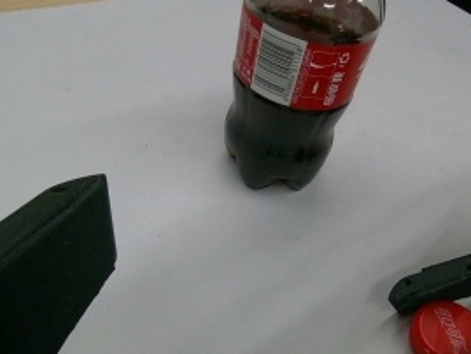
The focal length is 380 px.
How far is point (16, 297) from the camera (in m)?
0.060
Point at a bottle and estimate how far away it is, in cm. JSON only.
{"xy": [310, 13], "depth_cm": 15.0}
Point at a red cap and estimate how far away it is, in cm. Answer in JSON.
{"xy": [447, 332], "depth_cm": 16.6}
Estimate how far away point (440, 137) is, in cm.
28.9
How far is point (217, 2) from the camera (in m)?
0.361
